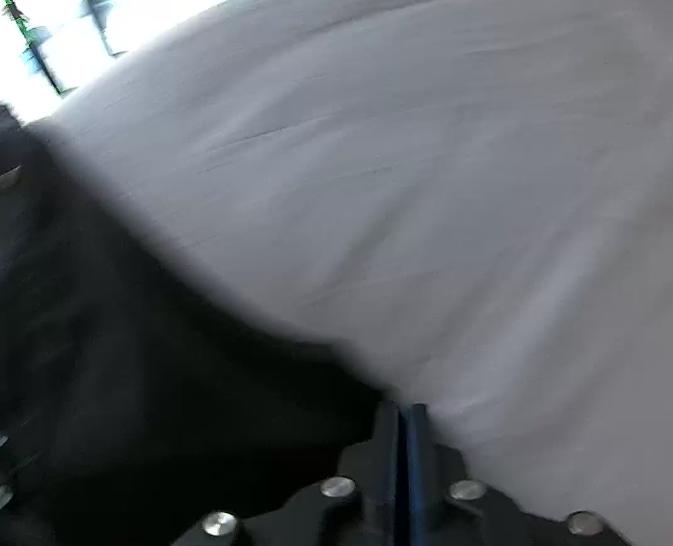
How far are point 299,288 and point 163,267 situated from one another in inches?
2.30

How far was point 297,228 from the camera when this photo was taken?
147mm

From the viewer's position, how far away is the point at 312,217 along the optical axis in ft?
0.485

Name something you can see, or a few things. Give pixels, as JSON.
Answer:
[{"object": "bright window", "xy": [27, 6]}]

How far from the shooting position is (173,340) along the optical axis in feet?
0.429

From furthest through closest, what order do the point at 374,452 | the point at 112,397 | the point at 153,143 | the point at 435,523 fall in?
the point at 153,143
the point at 112,397
the point at 374,452
the point at 435,523

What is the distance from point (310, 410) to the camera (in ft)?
0.389

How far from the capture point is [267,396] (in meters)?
0.122

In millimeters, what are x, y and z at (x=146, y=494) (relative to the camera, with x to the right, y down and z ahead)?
(-70, 72, 106)

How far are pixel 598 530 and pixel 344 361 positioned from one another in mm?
94

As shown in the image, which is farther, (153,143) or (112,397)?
(153,143)

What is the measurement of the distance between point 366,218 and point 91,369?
128 millimetres

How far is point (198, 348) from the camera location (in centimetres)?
13.0

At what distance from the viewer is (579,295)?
13.1 cm

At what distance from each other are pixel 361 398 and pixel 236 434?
43 millimetres

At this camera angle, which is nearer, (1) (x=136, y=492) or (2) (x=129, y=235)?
(1) (x=136, y=492)

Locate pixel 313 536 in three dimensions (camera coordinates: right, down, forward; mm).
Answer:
(-6, 47, 58)

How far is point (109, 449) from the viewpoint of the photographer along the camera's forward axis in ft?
0.365
